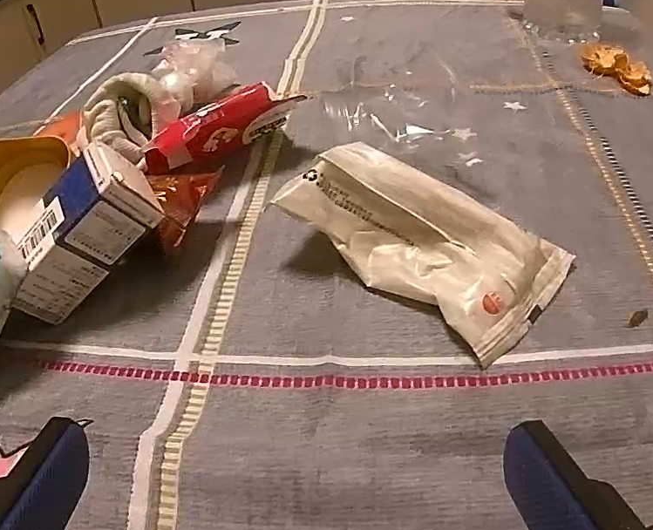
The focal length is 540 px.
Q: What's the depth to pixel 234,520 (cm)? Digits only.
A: 15.6
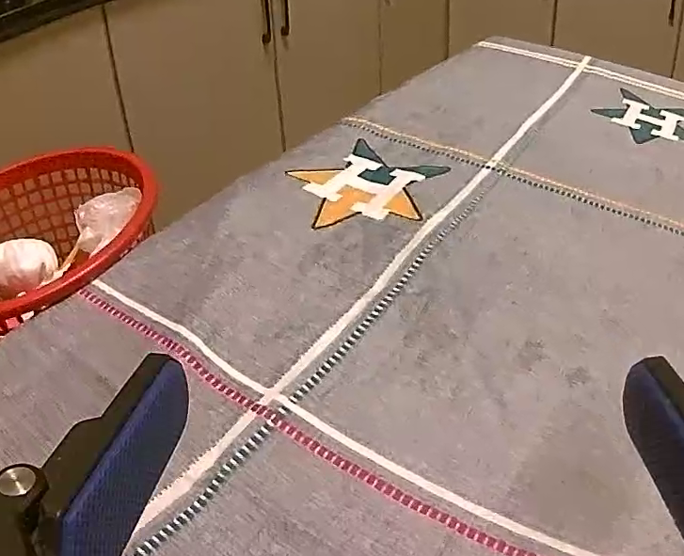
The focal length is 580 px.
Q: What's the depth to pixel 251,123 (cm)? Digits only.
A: 120.6
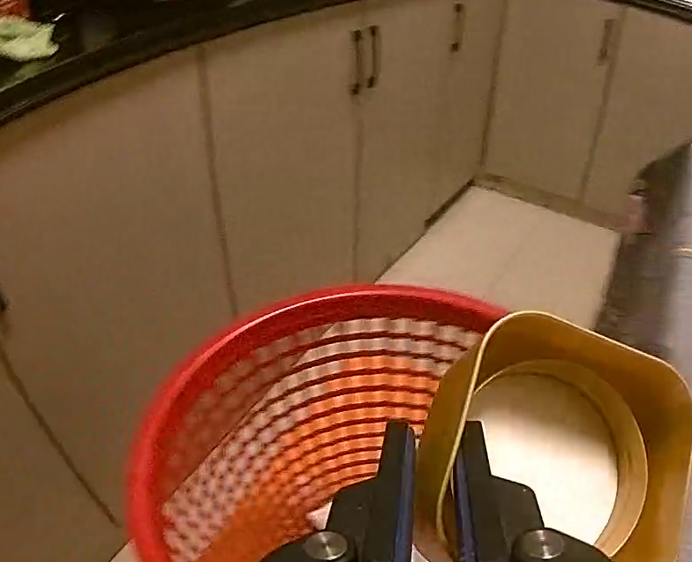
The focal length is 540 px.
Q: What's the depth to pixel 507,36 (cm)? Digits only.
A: 148.4
